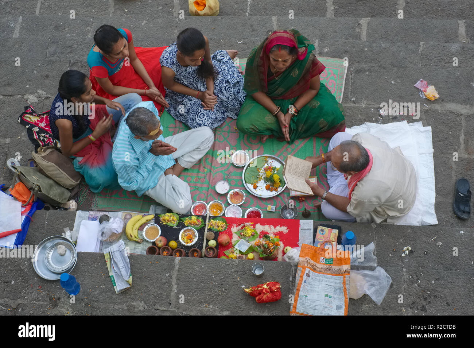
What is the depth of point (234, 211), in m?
4.180
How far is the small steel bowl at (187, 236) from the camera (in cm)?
382.2
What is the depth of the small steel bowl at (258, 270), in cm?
325.8
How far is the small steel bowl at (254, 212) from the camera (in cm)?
412.5
